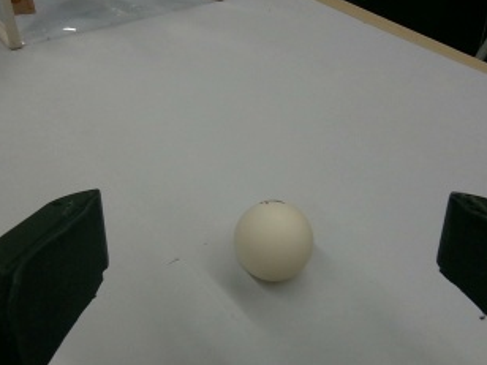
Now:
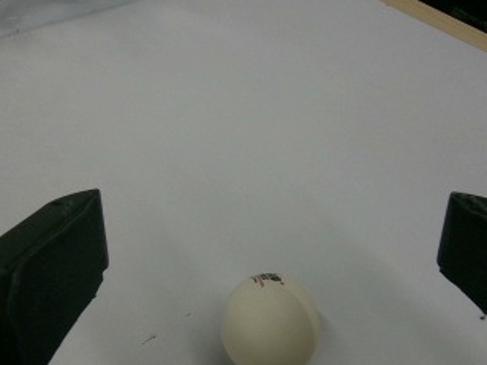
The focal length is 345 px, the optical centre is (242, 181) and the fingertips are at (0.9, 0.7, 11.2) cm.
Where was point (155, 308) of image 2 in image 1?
[177, 239]
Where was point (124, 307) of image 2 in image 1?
[151, 239]
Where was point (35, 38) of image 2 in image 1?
[64, 45]
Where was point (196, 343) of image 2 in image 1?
[213, 262]
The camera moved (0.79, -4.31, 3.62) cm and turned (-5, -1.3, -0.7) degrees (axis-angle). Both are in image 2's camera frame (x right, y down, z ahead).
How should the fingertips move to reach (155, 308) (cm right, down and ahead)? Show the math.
Same point in image 1: (177, 239)
Lens distortion: small
Without the rotation = (177, 239) rotated by (5, 1.3, 0.7) degrees = (185, 208)
Disparity in y = 208 - 308 = -100 px
Pixels from centre = 208 - 181 = 27 px
Depth = (focal length * move down - pixels from centre * move ahead) / disparity = (345 * (-4.31) - 27 * 3.62) / (-100) = (-1486.95 - 97.74) / (-100) = -1584.69 / (-100) = 15.8 cm
Right of the camera = (x - centre x) * depth / focal length = (155 - 242) * 15.8 / 345 = -4.0 cm
Down from the camera = (y - centre y) * depth / focal length = (308 - 181) * 15.8 / 345 = 5.8 cm
Offset = (right, down, depth) - fingertips = (-4.0, 5.8, 15.8) - (0.9, 0.7, 11.2) = (-4.9, 5.1, 4.6) cm
Between the fingers? no
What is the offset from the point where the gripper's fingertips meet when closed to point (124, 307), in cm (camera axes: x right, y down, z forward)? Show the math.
Same point in image 1: (151, 239)
Lens distortion: small
Without the rotation = (151, 239) rotated by (5, 1.3, 0.7) degrees = (160, 207)
Disparity in y = 207 - 307 = -100 px
Pixels from centre = 207 - 181 = 26 px
Depth = (focal length * move down - pixels from centre * move ahead) / disparity = (345 * (-4.31) - 26 * 3.62) / (-100) = (-1486.95 - 94.12) / (-100) = -1581.07 / (-100) = 15.8 cm
Right of the camera = (x - centre x) * depth / focal length = (124 - 242) * 15.8 / 345 = -5.4 cm
Down from the camera = (y - centre y) * depth / focal length = (307 - 181) * 15.8 / 345 = 5.8 cm
Offset = (right, down, depth) - fingertips = (-5.4, 5.8, 15.8) - (0.9, 0.7, 11.2) = (-6.3, 5.1, 4.6) cm
Between the fingers? no
